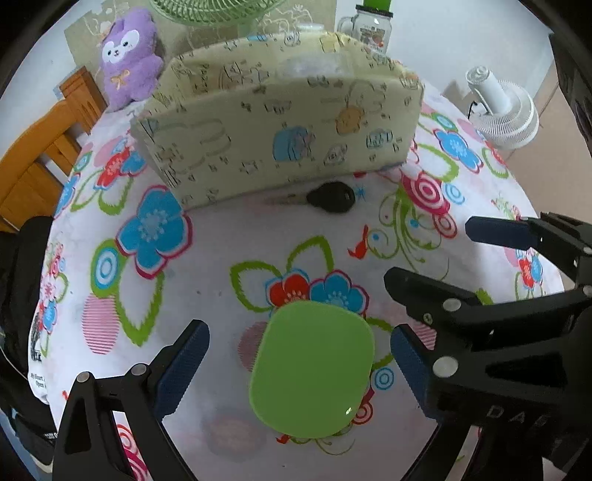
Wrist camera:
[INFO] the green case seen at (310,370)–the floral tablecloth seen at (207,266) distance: 10.3 cm.
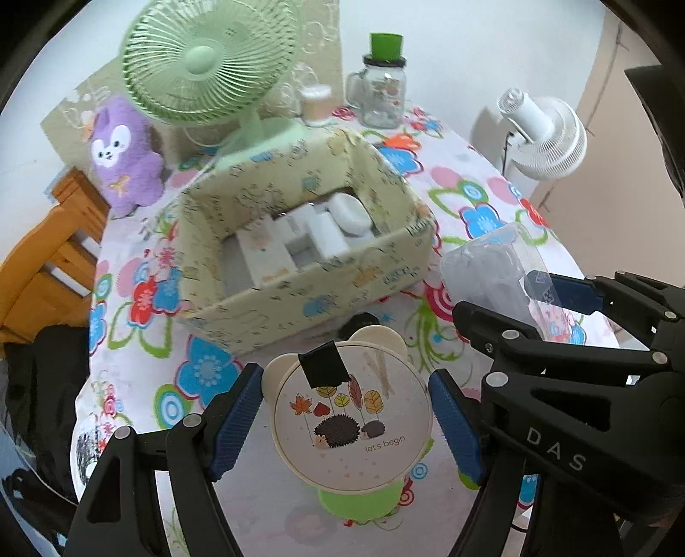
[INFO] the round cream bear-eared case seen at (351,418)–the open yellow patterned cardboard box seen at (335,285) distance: 10.3 cm.
